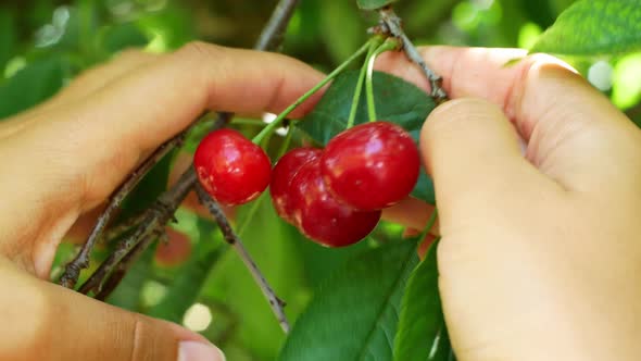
- the red cherry at (371,165) width (real): 1.9 cm
- straight-line distance the red cherry at (371,165) to the cherry cluster at (317,177): 2.0 cm
- the red cherry at (371,165) vs the twig at (114,207) nearer camera: The red cherry
